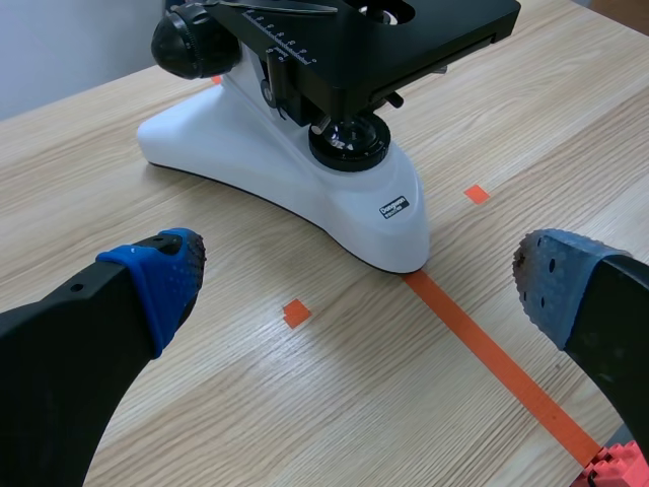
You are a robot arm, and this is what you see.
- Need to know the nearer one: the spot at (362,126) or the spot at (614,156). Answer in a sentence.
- The spot at (362,126) is the nearer one.
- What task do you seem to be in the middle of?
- I seem to be working at a microscope, possibly to handle the metal tool lying on its stage.
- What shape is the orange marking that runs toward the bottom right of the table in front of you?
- It is a long, straight, narrow strip.
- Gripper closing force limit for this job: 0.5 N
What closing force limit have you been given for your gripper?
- The closing force limit is 0.5 N.
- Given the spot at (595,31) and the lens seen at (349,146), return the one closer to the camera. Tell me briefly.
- Closer: the lens seen at (349,146)
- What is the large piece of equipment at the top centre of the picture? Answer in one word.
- Microscope
